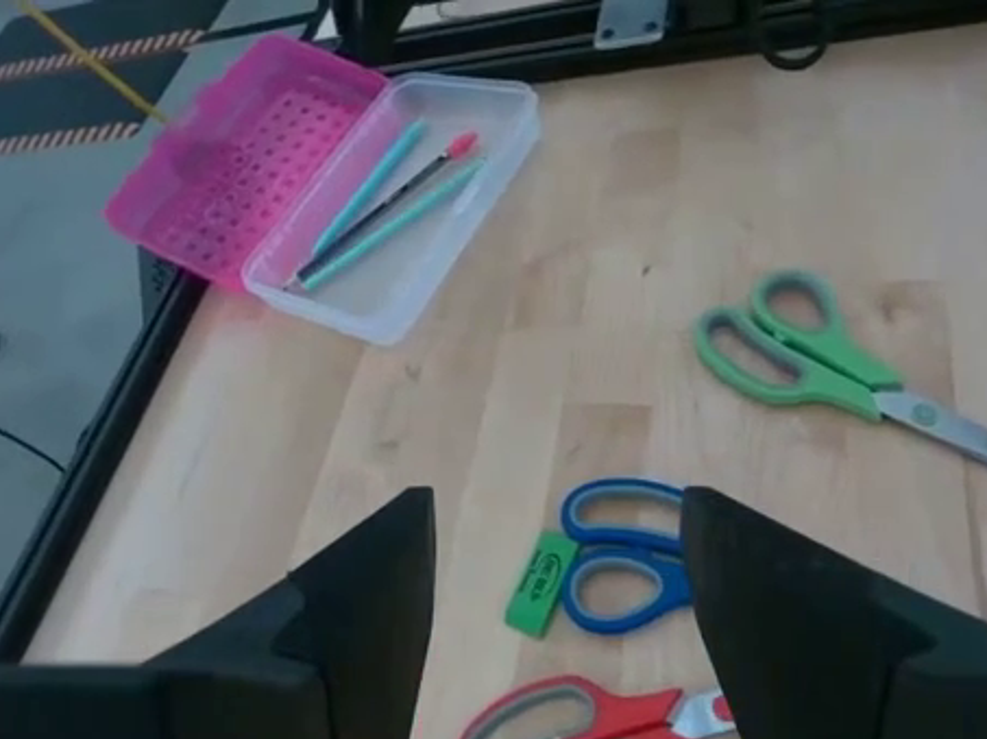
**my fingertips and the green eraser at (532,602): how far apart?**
23.4 centimeters

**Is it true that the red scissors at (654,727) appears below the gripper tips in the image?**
yes

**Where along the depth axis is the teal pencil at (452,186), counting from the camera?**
50.2 centimeters

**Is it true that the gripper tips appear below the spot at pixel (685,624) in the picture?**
no

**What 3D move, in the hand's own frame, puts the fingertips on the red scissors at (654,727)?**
5.4 centimeters right, 16.9 centimeters down and 12.9 centimeters forward

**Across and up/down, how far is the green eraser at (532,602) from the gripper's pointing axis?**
0.5 centimeters right and 14.7 centimeters down

